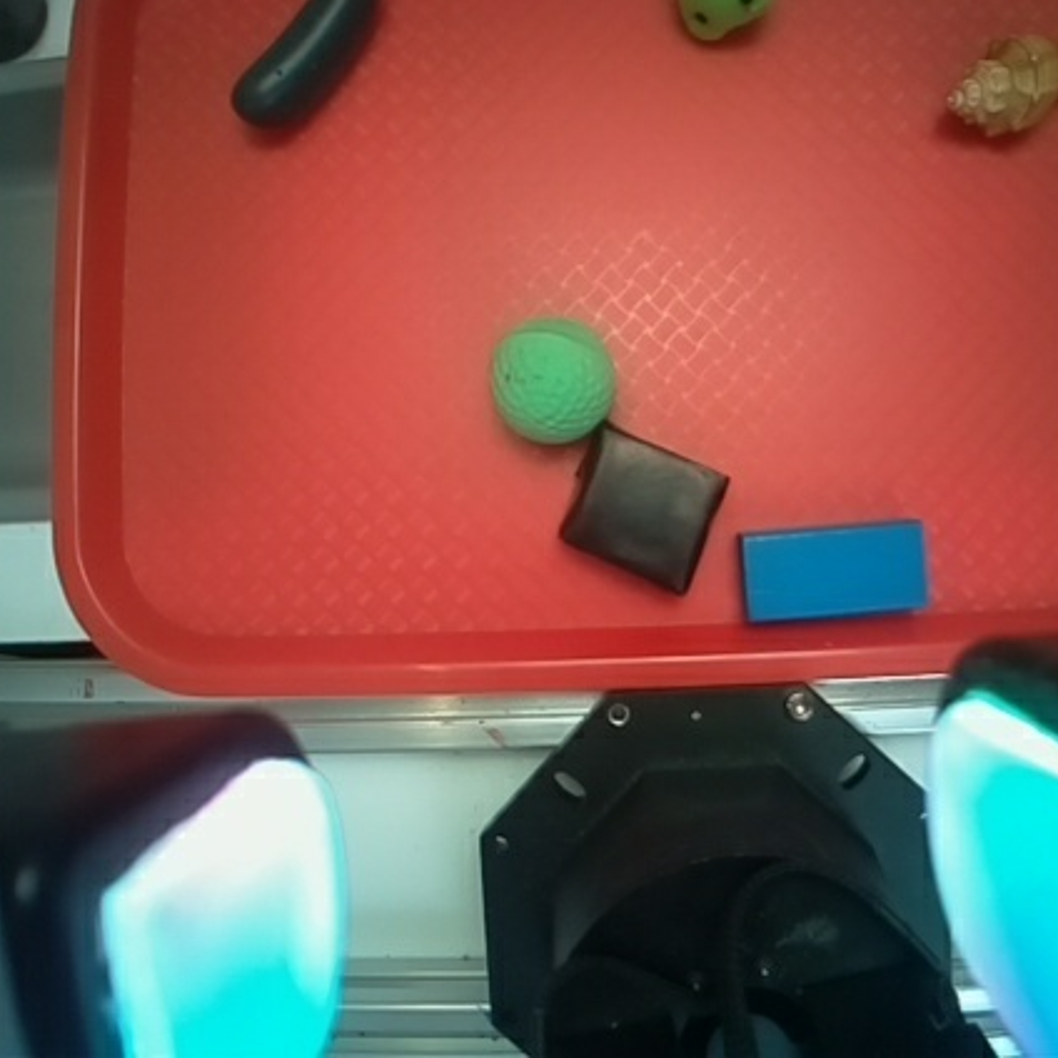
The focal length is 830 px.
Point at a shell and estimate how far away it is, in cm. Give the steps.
Position in the image: (1029, 86)
Edges: (1010, 39), (1054, 105)
Apparent size = √((1054 − 1010)² + (105 − 39)²) = 79 px
Real size ≈ 2.7 cm
Depth = focal length × real size ÷ apparent size = 830 × 2.7 ÷ 79 = 28.4 cm
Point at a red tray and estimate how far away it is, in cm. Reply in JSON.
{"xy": [635, 640], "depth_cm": 27.3}
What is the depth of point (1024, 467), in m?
0.29
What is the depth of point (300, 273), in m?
0.29
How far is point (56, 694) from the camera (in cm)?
27.8
